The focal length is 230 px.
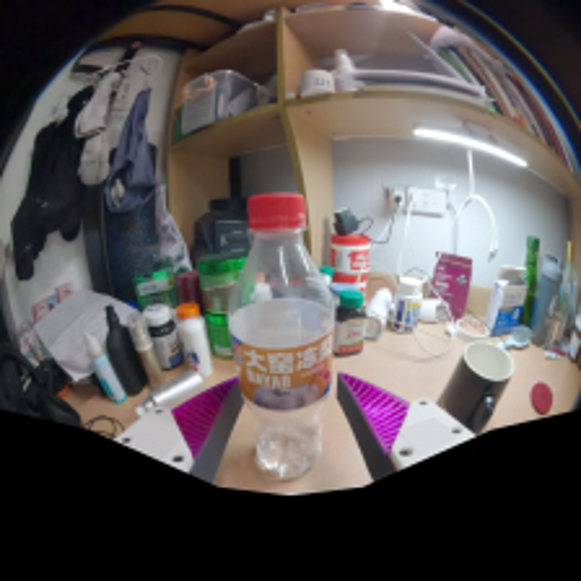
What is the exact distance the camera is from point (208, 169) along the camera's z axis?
0.64 metres

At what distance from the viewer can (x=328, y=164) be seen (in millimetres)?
545

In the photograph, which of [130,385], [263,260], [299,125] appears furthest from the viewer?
[299,125]

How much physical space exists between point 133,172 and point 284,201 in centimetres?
43.7

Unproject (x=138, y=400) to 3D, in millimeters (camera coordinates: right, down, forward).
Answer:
(-239, 174, 259)

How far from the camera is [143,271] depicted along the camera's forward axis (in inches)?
17.11

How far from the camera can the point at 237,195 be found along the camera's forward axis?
81.8 cm

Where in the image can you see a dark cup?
(475,385)

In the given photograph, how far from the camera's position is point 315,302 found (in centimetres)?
11.4

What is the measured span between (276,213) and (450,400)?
28.9 cm

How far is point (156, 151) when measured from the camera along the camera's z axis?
1.381 feet

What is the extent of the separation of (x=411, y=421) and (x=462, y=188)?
0.74 metres

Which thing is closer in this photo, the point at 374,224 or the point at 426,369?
the point at 426,369

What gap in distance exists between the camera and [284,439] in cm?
14.0

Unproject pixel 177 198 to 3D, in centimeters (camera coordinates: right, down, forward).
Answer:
(-33.1, -26.3, 55.9)

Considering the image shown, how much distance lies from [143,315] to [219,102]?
1.621ft

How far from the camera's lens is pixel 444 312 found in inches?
18.37

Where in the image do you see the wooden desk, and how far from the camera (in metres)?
[400,369], 0.337 metres

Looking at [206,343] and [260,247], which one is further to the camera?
[206,343]

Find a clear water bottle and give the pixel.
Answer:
[281, 325]
